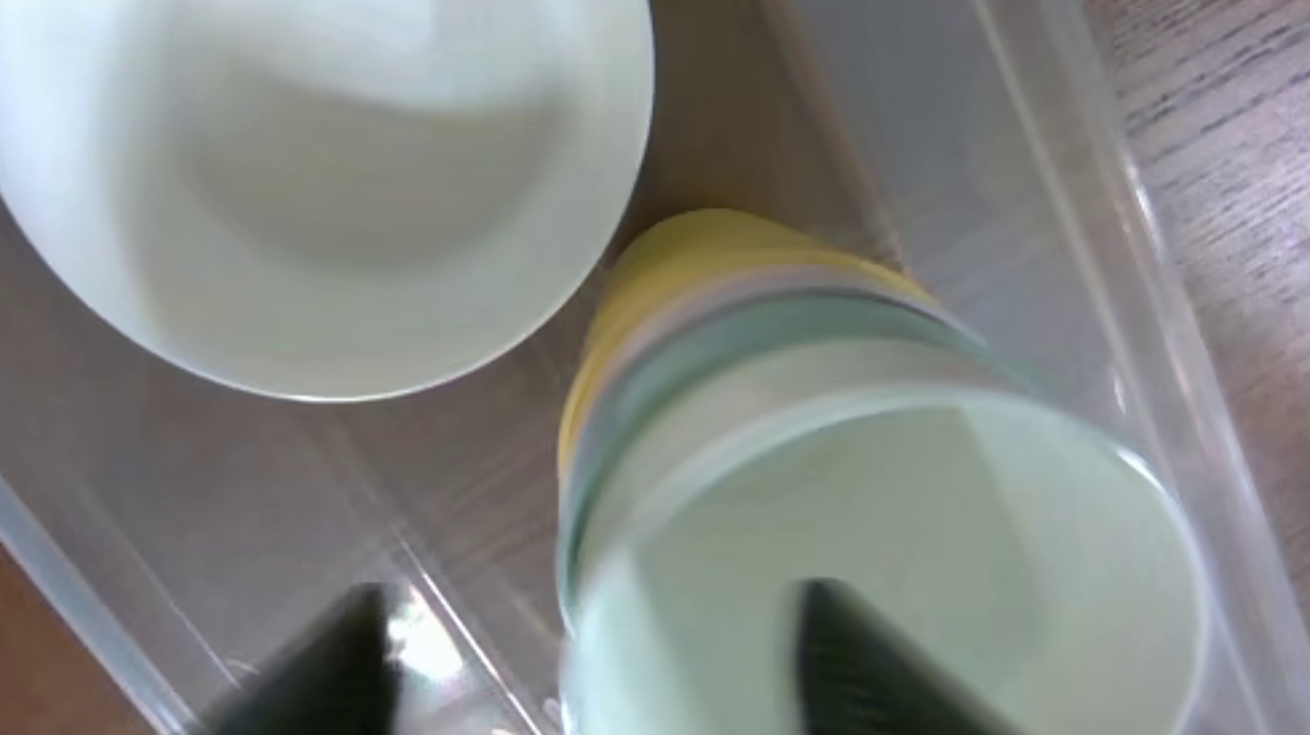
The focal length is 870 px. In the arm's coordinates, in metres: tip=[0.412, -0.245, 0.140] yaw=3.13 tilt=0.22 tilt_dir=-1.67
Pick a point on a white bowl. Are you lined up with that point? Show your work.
White bowl: at (308, 49)
Spot straight below the gripper: (592, 322)
Error right in the image ≈ -0.063 m
Error up in the image ≈ 0.068 m
Image right, in the arm's axes = (cos(yaw), sin(yaw)) = (cos(3.13), sin(3.13)) = (-1.000, 0.012)
Image up, in the arm's axes = (-sin(yaw), cos(yaw)) = (-0.012, -1.000)
Move = error right · image right + error up · image up = -0.063 · (-1.000, 0.012) + 0.068 · (-0.012, -1.000) = (0.062, -0.069) m
New position = tip + move = (0.412, -0.245) + (0.062, -0.069) = (0.474, -0.314) m
Distance to move = √(0.062² + (-0.069)²) = 0.093 m
Lined up (within 0.02 m)? 0.093 ≥ 0.02, so no
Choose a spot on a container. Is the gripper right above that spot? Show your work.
Container: at (888, 108)
Spot straight below the gripper: (592, 322)
Error right in the image ≈ 0.076 m
Error up in the image ≈ 0.057 m
Image right, in the arm's axes = (cos(yaw), sin(yaw)) = (cos(3.13), sin(3.13)) = (-1.000, 0.012)
Image up, in the arm's axes = (-sin(yaw), cos(yaw)) = (-0.012, -1.000)
Move = error right · image right + error up · image up = 0.076 · (-1.000, 0.012) + 0.057 · (-0.012, -1.000) = (-0.077, -0.056) m
New position = tip + move = (0.412, -0.245) + (-0.077, -0.056) = (0.335, -0.301) m
Distance to move = √((-0.077)² + (-0.056)²) = 0.095 m
Lined up (within 0.02 m)? 0.095 ≥ 0.02, so no
